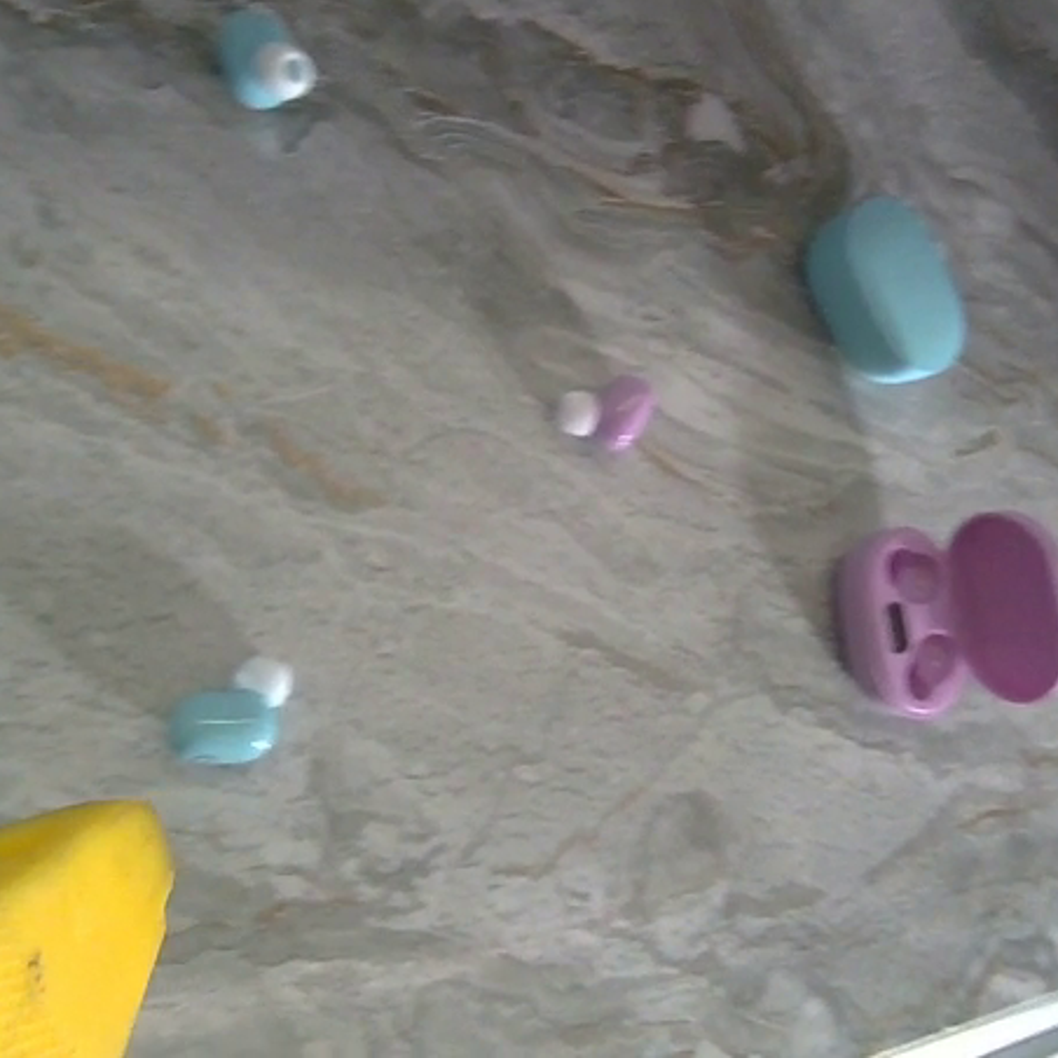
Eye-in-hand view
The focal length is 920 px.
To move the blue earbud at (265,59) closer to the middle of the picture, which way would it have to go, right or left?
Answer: right
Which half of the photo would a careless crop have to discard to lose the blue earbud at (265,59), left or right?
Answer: left
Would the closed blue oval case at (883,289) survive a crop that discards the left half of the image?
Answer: yes
